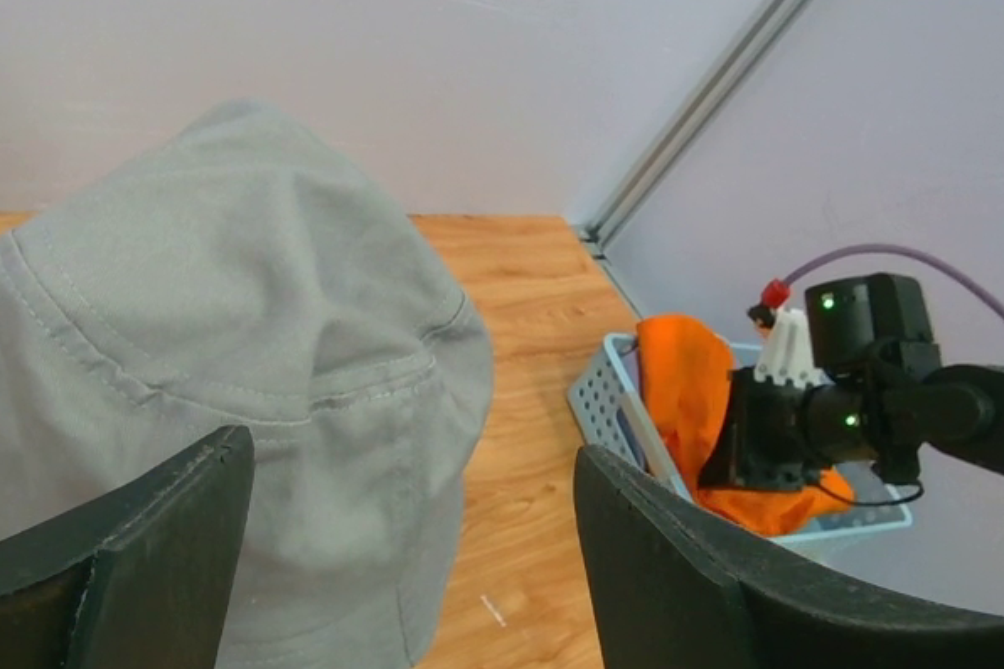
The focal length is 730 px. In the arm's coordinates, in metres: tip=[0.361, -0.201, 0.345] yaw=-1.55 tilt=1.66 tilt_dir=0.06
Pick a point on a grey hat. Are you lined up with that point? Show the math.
Grey hat: at (226, 292)
Going straight down, the gripper lands at: (276, 653)
Error right in the picture ≈ -0.045 m
Error up in the picture ≈ 0.045 m
Picture right, in the arm's axes = (cos(yaw), sin(yaw)) = (cos(-1.55), sin(-1.55)) = (0.021, -1.000)
Picture up, in the arm's axes = (-sin(yaw), cos(yaw)) = (1.000, 0.021)
Move = error right × picture right + error up × picture up = -0.045 × (0.021, -1.000) + 0.045 × (1.000, 0.021) = (0.044, 0.046) m
Goal = tip + move = (0.361, -0.201) + (0.044, 0.046) = (0.405, -0.155) m
Distance to move = √(0.044² + 0.046²) = 0.064 m
Lined up (within 0.02 m)? 0.064 ≥ 0.02, so no
